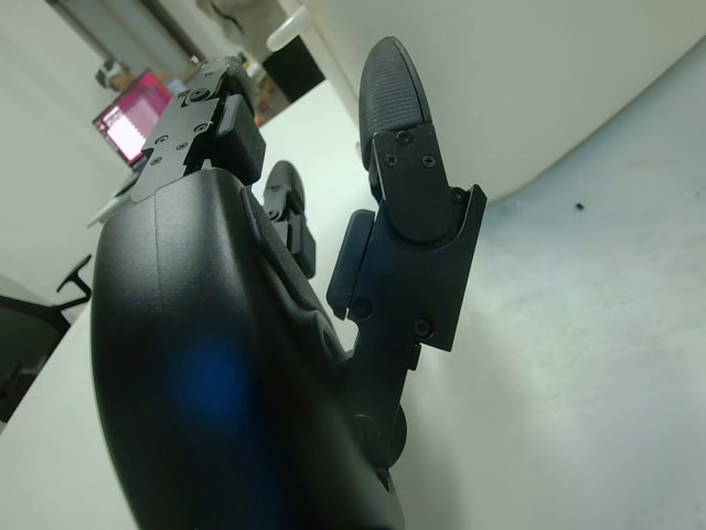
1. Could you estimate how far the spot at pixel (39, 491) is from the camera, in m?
0.272m, roughly.
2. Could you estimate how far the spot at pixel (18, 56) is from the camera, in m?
1.913m, roughly.
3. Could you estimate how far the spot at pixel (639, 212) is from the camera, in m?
0.126m, roughly.
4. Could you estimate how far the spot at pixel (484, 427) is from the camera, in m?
0.113m, roughly.
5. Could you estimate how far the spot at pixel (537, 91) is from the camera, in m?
0.142m, roughly.
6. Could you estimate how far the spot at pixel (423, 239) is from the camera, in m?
0.074m, roughly.
